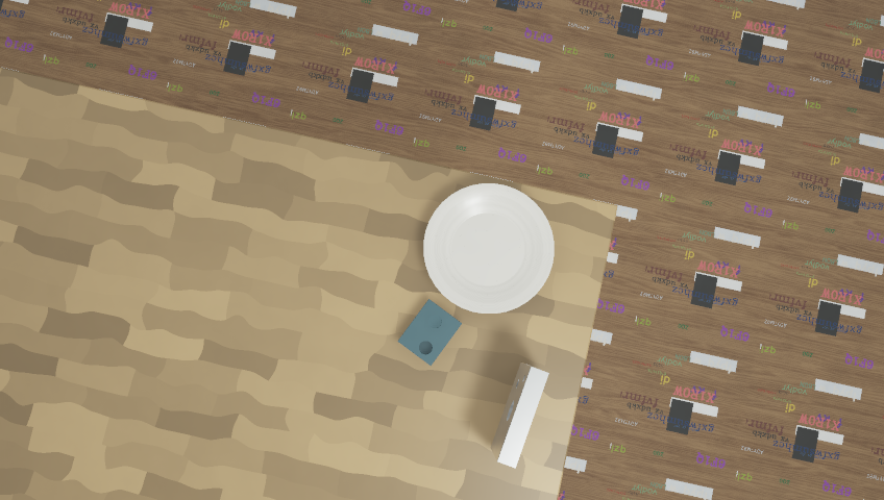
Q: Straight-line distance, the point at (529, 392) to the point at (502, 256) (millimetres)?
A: 202mm
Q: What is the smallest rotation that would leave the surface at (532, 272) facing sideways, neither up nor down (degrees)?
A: 64 deg
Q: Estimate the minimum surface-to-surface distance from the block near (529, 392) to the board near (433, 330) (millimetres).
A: 96mm
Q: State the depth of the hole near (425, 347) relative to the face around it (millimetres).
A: 8mm
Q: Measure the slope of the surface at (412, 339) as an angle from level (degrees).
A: 0 deg
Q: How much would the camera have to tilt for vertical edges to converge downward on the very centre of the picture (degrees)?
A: 5 deg
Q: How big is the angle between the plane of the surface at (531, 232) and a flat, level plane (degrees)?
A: 25 deg
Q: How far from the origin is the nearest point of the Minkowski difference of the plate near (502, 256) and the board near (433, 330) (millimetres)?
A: 15mm
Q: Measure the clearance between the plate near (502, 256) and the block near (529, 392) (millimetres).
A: 72mm
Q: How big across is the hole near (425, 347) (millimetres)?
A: 18mm
